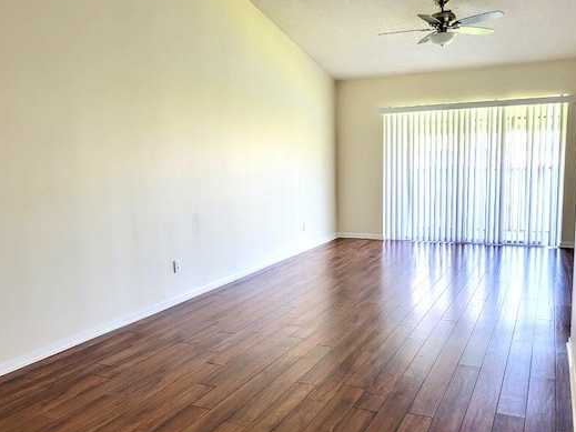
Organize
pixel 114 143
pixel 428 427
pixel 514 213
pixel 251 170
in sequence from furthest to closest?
pixel 514 213
pixel 251 170
pixel 114 143
pixel 428 427

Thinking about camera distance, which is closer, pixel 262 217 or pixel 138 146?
pixel 138 146

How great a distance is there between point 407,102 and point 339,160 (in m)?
1.49

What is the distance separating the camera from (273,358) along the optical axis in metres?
3.05

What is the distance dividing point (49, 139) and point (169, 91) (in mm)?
1369

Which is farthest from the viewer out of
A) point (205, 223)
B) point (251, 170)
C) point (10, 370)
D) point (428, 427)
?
point (251, 170)

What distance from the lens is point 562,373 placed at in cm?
276

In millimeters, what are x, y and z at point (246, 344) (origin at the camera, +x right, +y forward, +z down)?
(-275, 3292, 864)

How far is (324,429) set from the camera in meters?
2.19

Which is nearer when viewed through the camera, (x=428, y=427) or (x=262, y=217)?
(x=428, y=427)

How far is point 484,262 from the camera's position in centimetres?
617

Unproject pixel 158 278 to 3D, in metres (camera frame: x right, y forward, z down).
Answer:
(-1.08, 4.11, 0.52)

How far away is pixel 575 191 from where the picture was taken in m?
7.27

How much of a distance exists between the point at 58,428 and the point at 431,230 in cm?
680

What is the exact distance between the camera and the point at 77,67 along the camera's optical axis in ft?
10.9

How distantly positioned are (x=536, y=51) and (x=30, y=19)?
6344mm

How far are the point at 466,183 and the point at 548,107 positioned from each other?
1553 millimetres

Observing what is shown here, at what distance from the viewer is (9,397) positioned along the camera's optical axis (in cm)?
252

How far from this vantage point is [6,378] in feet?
9.03

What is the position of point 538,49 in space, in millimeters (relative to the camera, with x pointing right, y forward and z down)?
(3353, 6746, -2223)

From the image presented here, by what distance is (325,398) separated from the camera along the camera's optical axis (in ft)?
8.19

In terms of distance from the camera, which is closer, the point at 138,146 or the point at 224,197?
the point at 138,146

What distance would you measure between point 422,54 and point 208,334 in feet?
17.2
